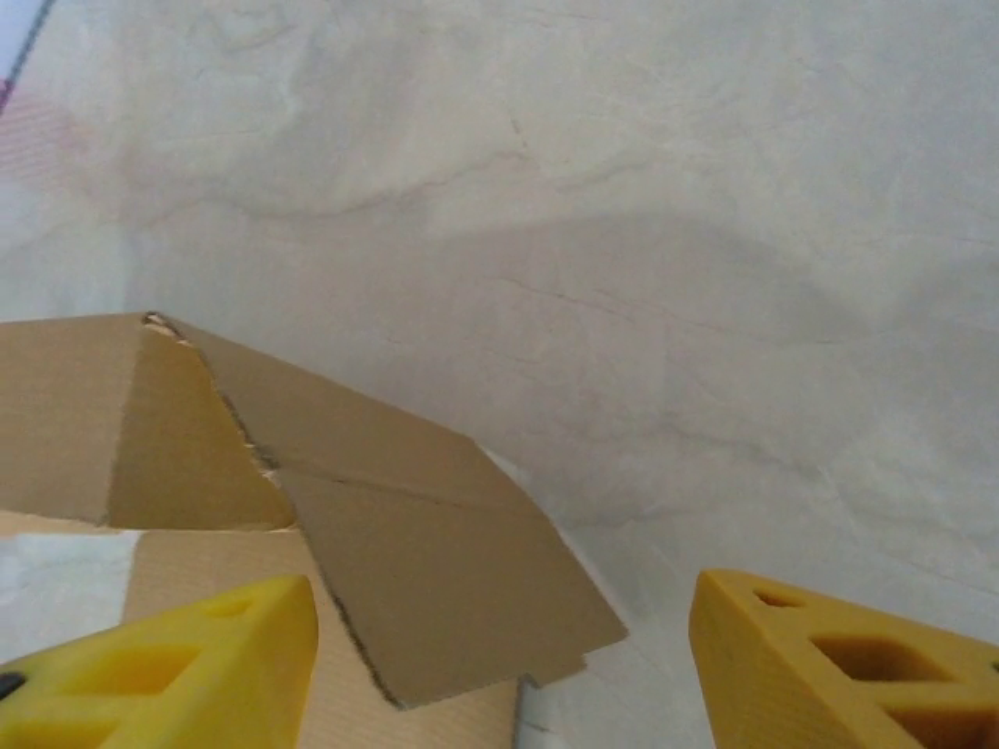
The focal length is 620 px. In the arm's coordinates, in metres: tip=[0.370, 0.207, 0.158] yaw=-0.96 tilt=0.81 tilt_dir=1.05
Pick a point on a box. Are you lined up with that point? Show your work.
Box: at (422, 578)
Spot straight below the gripper: (665, 564)
Gap right in the picture ≈ -0.029 m
Gap up in the picture ≈ 0.002 m
Picture right, in the arm's axes = (cos(yaw), sin(yaw)) = (cos(-0.96), sin(-0.96)) = (0.574, -0.819)
Picture up, in the arm's axes = (-sin(yaw), cos(yaw)) = (0.819, 0.574)
Move = gap right × picture right + gap up × picture up = -0.029 × (0.574, -0.819) + 0.002 × (0.819, 0.574) = (-0.015, 0.025) m
New position = tip + move = (0.370, 0.207) + (-0.015, 0.025) = (0.355, 0.232) m
Length of the move = √((-0.015)² + 0.025²) = 0.029 m
Lined up (within 0.02 m)? 0.029 ≥ 0.02, so no
